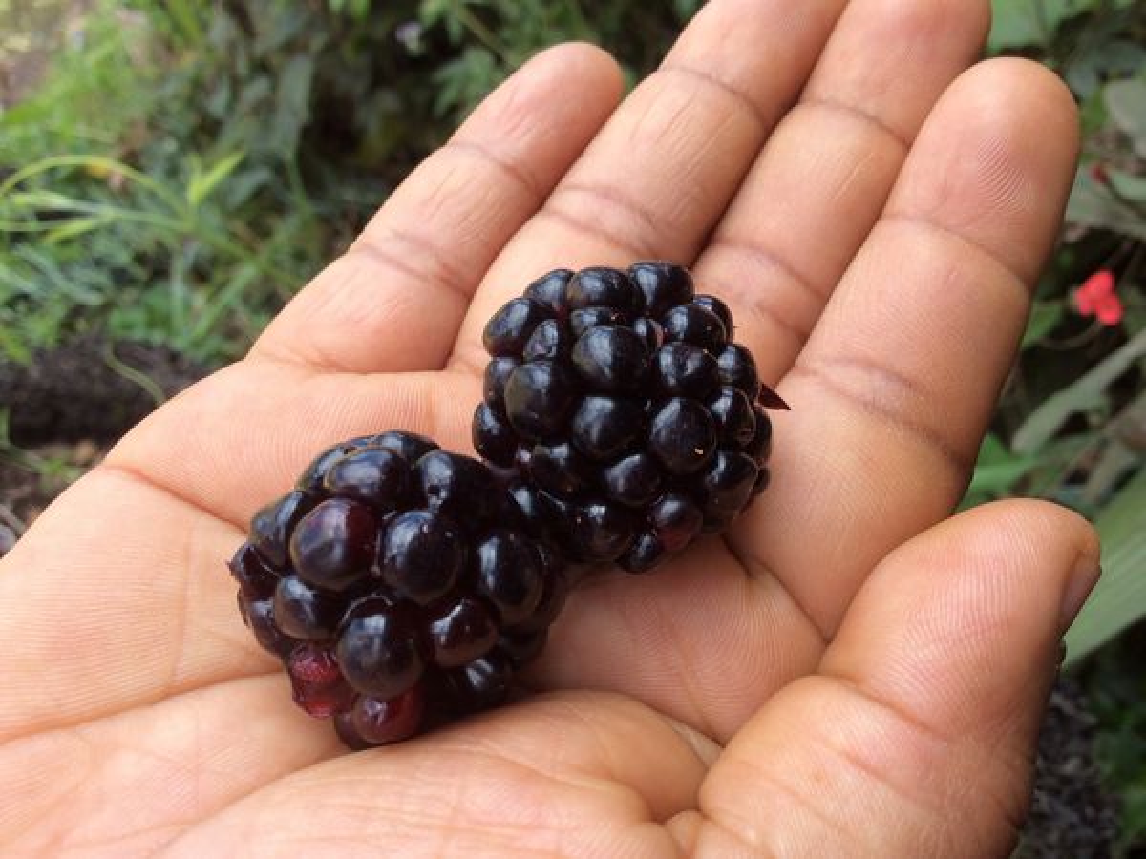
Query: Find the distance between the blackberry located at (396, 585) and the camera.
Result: Roughly 13.4 cm
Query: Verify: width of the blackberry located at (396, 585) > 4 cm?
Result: No
